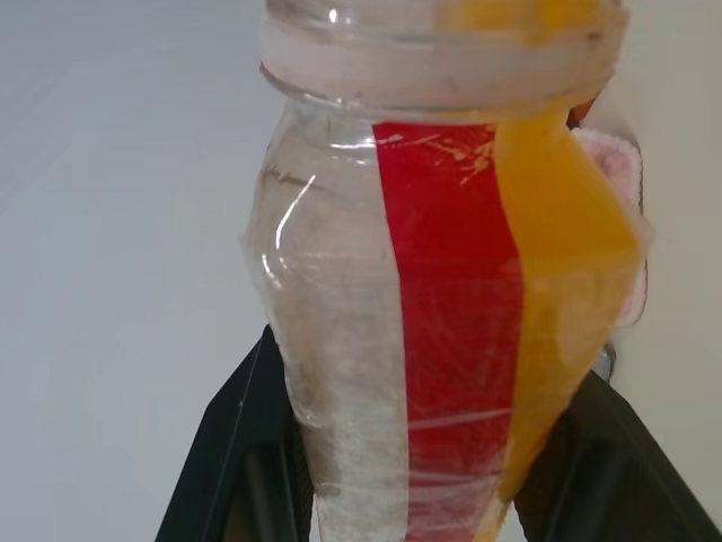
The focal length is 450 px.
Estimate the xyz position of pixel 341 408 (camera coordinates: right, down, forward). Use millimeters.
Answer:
(-3, 19, 62)

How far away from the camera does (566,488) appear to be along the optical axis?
6.6 cm

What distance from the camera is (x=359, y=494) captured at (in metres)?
0.069

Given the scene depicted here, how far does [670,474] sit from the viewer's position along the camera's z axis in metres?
0.062

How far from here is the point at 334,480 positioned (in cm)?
6.8

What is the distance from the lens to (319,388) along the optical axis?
62mm

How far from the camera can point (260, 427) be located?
0.061m

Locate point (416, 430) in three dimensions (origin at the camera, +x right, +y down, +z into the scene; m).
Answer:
(0.007, 0.022, 0.062)

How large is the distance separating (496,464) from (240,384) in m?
0.040

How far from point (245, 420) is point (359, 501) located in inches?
0.92

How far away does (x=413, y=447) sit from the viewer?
0.206 ft

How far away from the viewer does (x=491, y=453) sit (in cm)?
6.4

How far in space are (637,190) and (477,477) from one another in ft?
1.287

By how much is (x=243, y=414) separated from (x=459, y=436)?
0.031m

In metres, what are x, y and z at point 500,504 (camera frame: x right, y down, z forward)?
(0.022, 0.037, 0.071)

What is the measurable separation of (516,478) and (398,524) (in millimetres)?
20

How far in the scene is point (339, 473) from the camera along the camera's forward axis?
2.65 inches
